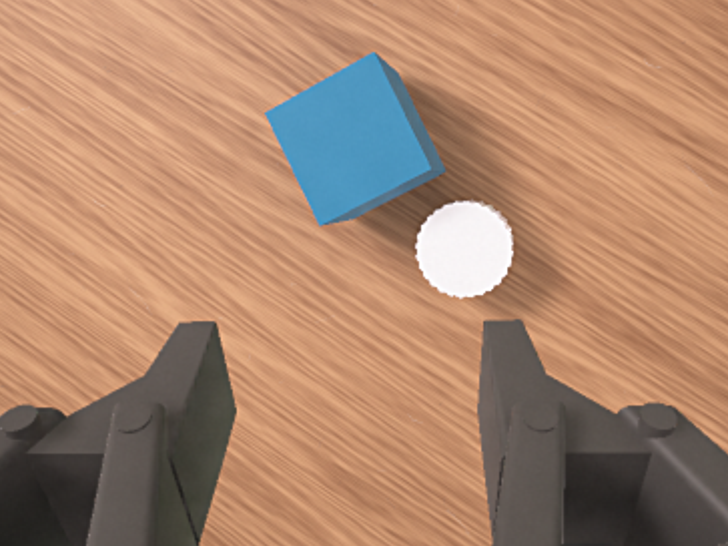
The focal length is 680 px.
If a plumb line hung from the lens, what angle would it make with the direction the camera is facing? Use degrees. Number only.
15
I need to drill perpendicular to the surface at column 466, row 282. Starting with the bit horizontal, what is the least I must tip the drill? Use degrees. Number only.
90
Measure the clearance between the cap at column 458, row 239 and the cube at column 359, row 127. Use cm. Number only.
1.4
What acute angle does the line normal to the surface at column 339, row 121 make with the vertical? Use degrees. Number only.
0
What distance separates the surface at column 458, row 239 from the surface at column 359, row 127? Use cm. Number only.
6.4
